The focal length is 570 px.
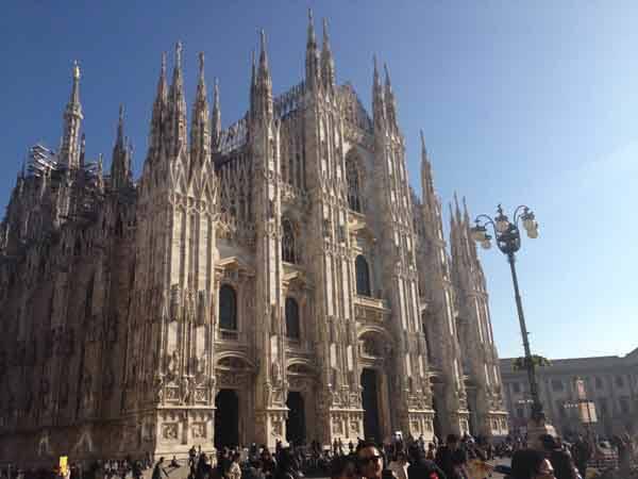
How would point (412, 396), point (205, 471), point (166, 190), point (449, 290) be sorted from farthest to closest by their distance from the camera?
point (449, 290), point (412, 396), point (166, 190), point (205, 471)

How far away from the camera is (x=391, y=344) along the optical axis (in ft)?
121

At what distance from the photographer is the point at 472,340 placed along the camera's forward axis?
4347 cm

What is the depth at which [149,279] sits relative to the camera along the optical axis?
2602 centimetres

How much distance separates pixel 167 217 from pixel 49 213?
17.7m

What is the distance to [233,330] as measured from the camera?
29016mm

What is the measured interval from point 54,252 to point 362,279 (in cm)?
2014

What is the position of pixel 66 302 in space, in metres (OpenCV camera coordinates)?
(-14.43, 3.61, 32.53)

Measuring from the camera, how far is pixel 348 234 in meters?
35.9

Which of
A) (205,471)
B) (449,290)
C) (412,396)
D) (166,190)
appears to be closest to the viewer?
(205,471)

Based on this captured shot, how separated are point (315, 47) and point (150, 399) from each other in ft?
88.0

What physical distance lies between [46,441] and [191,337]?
11.2 meters

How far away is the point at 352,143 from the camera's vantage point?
136 ft

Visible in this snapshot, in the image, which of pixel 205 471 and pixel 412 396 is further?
pixel 412 396

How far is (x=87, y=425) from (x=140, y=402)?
5.05 meters

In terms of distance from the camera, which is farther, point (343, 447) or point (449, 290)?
point (449, 290)

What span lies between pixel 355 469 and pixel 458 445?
467cm

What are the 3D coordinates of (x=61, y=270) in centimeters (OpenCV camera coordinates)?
(-1511, 184, 3338)

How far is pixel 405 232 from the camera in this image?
40.3 metres

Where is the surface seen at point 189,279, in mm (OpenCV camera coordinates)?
(-5988, 1848, 26391)

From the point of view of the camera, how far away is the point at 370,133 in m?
43.5

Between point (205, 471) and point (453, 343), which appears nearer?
point (205, 471)

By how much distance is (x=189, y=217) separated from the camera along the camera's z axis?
1085 inches
